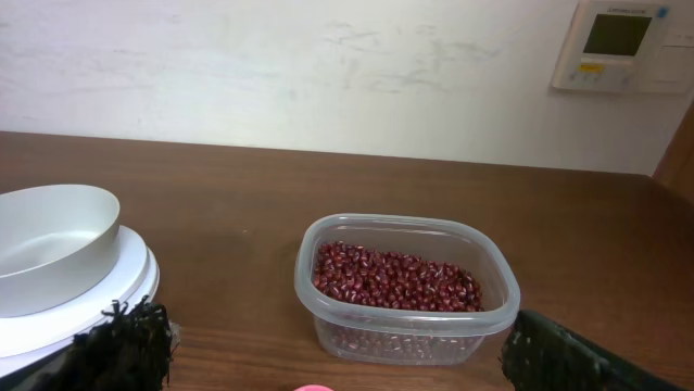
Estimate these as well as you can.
measured distance the surface at (125, 138) to the surface at (489, 371): 661 millimeters
more remote of the surface at (408, 285) and the surface at (125, 138): the surface at (125, 138)
distance camera to the surface at (341, 95): 584 millimeters
line length the surface at (408, 285) to the surface at (171, 165): 432 millimeters
the surface at (171, 165) camera depth: 543 millimeters
measured depth of the surface at (75, 293): 254 millimeters
camera depth of the surface at (489, 371): 276 millimeters
distance from camera to the surface at (245, 202): 467 millimeters
